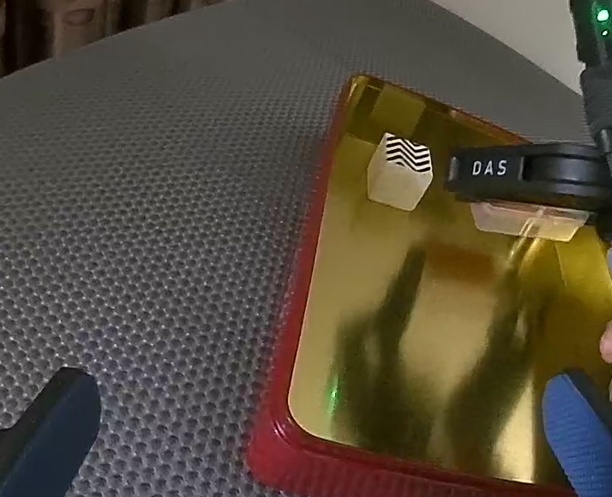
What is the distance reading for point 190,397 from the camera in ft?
0.688

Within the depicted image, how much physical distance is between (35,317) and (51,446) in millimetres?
146

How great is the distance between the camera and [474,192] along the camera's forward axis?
0.773 ft

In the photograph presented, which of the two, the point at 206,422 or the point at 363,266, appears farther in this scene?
the point at 363,266

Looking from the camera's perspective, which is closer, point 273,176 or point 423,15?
point 273,176

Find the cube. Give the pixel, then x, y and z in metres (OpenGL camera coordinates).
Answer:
(400, 170), at (0.056, 0.045, -0.305)

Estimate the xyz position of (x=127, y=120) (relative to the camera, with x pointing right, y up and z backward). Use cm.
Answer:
(-11.3, 8.0, -31.4)

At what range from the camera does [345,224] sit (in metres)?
0.303

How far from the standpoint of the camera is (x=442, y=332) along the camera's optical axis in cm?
27.2

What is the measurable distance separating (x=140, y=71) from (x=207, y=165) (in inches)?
4.28

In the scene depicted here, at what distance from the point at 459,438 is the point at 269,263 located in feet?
0.425

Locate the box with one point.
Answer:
[526,223]

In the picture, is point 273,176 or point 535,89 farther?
point 535,89

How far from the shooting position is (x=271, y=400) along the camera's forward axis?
169 mm

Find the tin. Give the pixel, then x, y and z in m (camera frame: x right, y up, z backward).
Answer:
(411, 485), at (0.037, -0.086, -0.174)

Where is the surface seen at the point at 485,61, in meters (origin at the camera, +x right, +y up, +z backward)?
(0.204, 0.211, -0.549)

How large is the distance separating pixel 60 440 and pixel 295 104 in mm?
325

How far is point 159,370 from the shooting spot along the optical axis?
214 mm

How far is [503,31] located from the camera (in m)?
0.604

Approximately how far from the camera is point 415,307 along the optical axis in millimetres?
278
